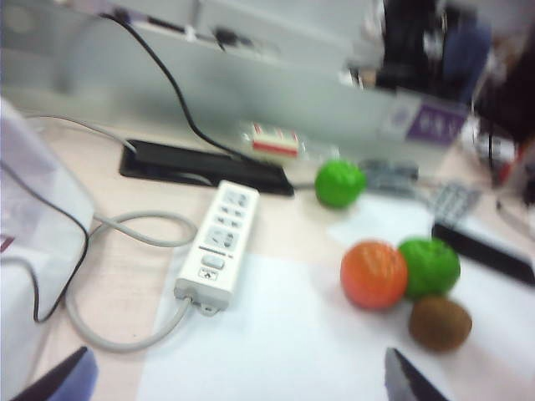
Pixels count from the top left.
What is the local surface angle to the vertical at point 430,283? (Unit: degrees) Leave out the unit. 18
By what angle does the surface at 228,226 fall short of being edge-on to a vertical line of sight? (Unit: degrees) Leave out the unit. 89
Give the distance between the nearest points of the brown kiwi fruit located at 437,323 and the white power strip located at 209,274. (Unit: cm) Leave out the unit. 19.6
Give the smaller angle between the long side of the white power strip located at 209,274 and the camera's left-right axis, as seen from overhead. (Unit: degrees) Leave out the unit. 83
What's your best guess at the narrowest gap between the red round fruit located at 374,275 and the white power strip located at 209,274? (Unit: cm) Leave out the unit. 10.9
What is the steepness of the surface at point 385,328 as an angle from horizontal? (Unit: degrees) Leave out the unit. 2
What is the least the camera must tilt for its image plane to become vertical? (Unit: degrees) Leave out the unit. 32
